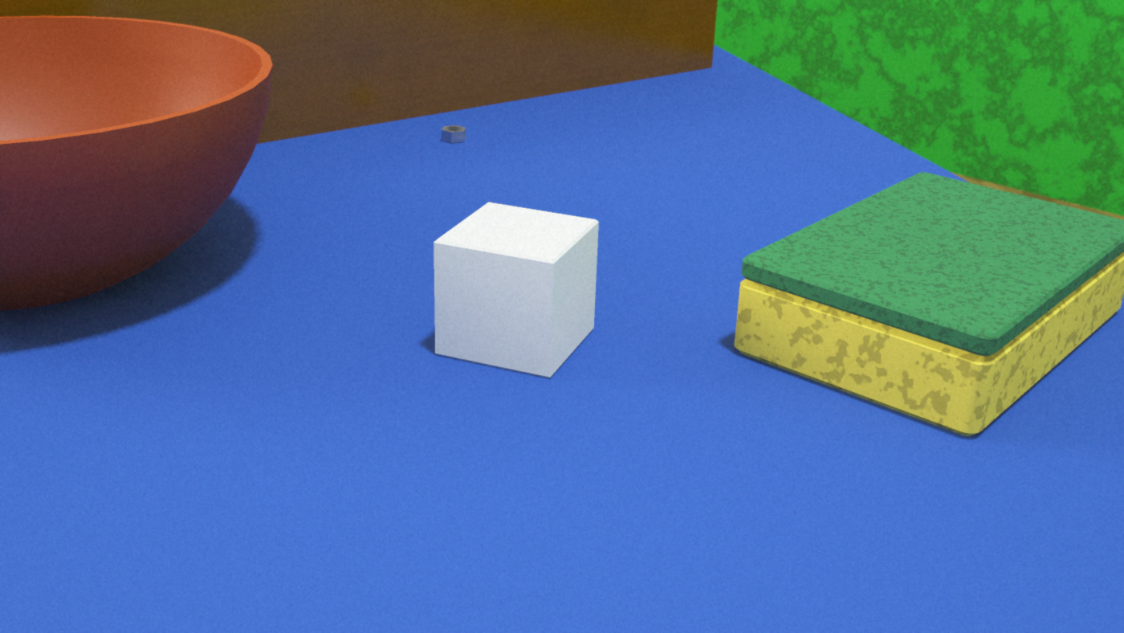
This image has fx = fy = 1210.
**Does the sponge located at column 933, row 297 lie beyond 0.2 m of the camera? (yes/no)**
yes

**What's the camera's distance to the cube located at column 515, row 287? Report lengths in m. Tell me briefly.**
It's 0.319 m away.

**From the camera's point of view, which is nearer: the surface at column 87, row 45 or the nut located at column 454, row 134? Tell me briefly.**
The surface at column 87, row 45 sits closer.

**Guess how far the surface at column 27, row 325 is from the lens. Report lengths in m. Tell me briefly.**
0.346 m or so.

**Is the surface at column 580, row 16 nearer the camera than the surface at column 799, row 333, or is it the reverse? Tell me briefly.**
The surface at column 799, row 333 is closer to the camera.

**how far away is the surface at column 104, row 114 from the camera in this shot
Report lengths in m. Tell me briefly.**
Estimated at 0.433 m.

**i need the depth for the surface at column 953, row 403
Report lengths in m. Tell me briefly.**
I'd say 0.302 m.

